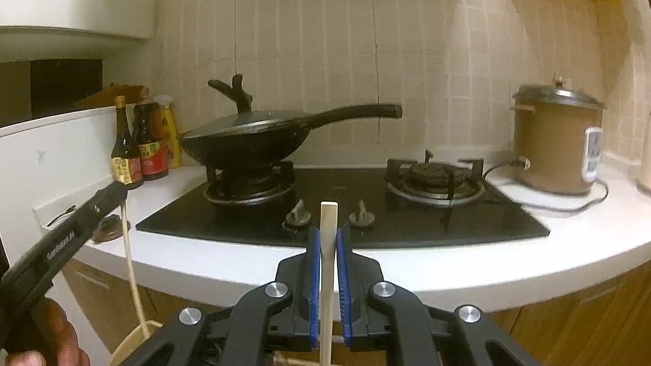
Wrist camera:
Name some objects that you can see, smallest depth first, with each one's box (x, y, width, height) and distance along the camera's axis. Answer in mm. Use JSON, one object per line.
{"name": "black wok", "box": [181, 74, 221, 97], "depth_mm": 478}
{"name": "black gas stove", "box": [137, 152, 412, 97], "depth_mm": 503}
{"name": "soy sauce bottle", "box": [111, 95, 32, 94], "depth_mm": 636}
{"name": "soy sauce bottle", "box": [134, 97, 34, 84], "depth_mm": 741}
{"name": "yellow spray bottle", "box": [155, 95, 26, 73], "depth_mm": 860}

